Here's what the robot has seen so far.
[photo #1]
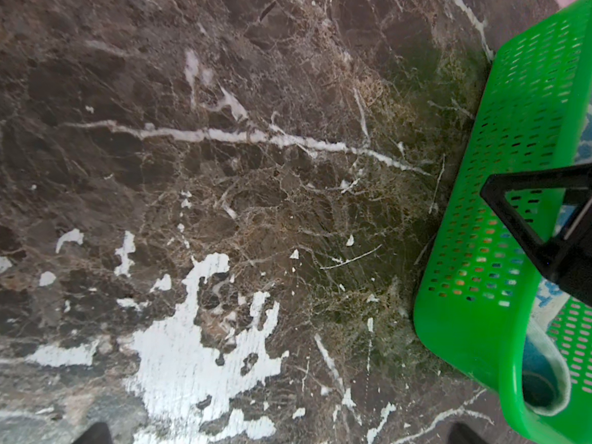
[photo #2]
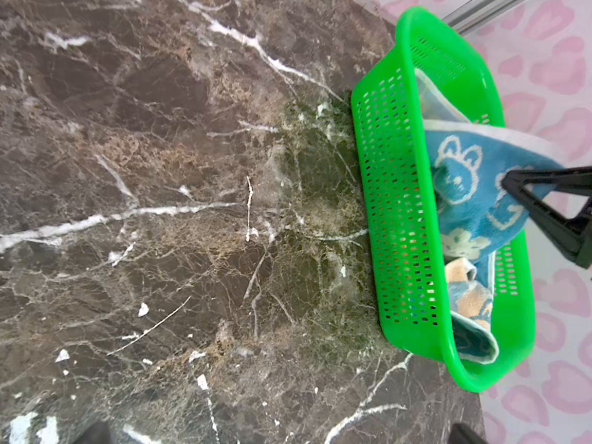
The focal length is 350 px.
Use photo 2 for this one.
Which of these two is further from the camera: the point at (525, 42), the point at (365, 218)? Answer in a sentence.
Seen from the camera, of the point at (525, 42) and the point at (365, 218) the further one is the point at (525, 42).
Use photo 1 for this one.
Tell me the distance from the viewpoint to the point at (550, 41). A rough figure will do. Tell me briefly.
The depth of the point at (550, 41) is 32cm.
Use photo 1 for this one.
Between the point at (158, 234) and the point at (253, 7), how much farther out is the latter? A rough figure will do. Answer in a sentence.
The point at (253, 7) is more remote from the camera than the point at (158, 234) by 3cm.
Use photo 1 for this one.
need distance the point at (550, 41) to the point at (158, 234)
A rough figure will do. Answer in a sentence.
The straight-line distance between the point at (550, 41) and the point at (158, 234) is 36cm.
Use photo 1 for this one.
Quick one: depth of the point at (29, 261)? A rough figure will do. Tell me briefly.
The point at (29, 261) sits 14cm from the camera.
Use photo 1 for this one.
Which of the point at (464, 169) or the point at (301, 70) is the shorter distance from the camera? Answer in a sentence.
Comparing the point at (464, 169) with the point at (301, 70), the nearer to the camera is the point at (301, 70).
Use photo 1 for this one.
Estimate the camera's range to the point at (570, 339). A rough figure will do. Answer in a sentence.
The camera sees the point at (570, 339) at a depth of 36cm.
